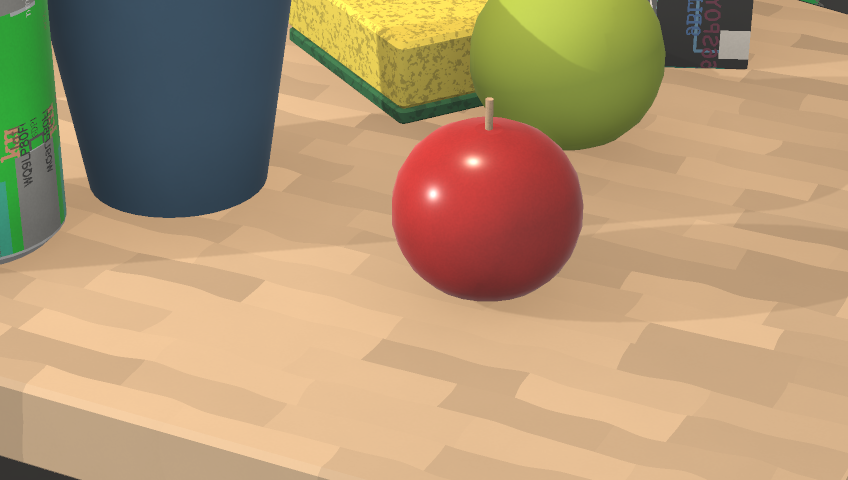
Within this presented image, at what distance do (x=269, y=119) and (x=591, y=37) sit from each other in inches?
4.60

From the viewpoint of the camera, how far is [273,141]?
742mm

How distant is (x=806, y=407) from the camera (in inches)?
22.92

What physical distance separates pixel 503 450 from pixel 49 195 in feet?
0.629

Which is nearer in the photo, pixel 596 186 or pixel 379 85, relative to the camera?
pixel 596 186

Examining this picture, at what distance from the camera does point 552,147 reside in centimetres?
62.0

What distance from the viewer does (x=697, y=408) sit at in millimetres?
581

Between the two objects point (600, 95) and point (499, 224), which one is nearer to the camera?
point (499, 224)

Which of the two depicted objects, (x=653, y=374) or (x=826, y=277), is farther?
(x=826, y=277)

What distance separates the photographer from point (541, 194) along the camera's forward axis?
1.989 ft

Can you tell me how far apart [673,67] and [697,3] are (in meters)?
0.029

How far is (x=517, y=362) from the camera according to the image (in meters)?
0.604

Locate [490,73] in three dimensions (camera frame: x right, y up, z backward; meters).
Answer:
(0.024, 0.060, -0.710)

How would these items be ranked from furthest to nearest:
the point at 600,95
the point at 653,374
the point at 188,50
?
the point at 600,95, the point at 188,50, the point at 653,374

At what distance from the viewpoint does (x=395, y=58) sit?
74.5 centimetres

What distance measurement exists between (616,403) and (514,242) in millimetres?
60

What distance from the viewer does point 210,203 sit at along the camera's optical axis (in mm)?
687

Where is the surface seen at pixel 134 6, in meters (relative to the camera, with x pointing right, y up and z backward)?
(-0.093, 0.075, -0.636)

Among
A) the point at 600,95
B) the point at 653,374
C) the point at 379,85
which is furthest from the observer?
the point at 379,85

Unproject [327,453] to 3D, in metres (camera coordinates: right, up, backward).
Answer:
(-0.027, -0.061, -0.560)

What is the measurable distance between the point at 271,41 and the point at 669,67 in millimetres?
204

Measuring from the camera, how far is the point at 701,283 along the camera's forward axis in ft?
2.125

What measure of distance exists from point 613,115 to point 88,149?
0.186 m
